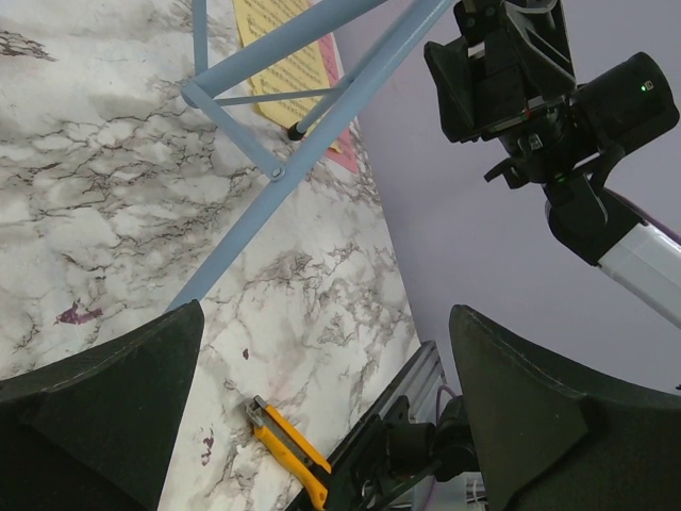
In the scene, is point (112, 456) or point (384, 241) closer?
point (112, 456)

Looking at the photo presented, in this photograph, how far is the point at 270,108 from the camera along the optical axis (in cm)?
49.8

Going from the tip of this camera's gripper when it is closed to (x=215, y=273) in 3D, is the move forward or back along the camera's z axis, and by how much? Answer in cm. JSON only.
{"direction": "forward", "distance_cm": 10.1}

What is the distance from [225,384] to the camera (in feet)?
1.100

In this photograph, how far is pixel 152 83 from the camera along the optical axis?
1.126ft

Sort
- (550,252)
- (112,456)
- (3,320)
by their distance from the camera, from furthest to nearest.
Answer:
(550,252), (3,320), (112,456)

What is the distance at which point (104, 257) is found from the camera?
0.888 ft

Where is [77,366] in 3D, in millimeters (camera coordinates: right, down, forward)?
(-57, 23, 89)

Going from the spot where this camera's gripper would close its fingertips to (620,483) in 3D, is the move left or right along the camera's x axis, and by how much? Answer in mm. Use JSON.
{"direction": "right", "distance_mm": 48}

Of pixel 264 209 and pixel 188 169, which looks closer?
pixel 264 209

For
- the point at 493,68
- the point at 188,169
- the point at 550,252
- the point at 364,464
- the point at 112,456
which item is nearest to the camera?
the point at 112,456

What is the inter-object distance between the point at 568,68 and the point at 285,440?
0.361m

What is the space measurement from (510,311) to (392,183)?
31.9 centimetres

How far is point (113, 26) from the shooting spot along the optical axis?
322mm

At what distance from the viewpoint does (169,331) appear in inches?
4.79

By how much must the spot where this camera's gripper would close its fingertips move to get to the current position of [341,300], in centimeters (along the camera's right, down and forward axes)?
(0.3, 3.3, 39.4)

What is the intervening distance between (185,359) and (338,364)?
38.0 cm

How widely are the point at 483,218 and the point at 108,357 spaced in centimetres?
71.9

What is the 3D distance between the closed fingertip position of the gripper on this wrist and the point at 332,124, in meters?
0.131

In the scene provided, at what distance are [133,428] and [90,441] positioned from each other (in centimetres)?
1.7

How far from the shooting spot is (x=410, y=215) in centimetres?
79.1

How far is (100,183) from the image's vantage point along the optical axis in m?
0.281

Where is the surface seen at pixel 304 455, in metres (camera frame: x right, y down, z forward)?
(-0.036, 0.179, 0.382)

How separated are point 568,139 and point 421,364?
477mm

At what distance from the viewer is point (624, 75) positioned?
1.123 feet

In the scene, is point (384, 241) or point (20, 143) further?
point (384, 241)

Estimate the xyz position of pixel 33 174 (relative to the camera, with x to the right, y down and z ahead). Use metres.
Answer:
(-0.184, -0.051, 0.244)
